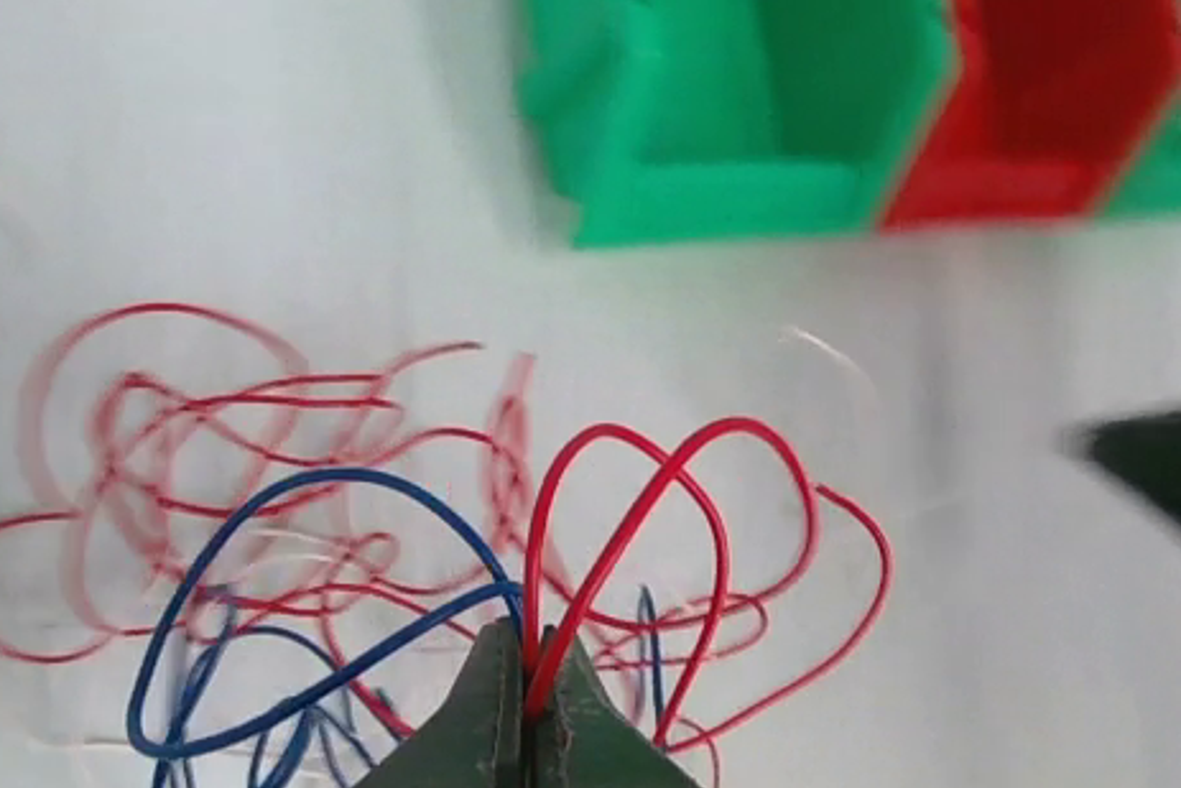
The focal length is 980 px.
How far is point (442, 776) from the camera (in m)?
0.087
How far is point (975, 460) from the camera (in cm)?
41.6
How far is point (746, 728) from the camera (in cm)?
36.4
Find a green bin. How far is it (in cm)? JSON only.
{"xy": [740, 77], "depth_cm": 36.8}
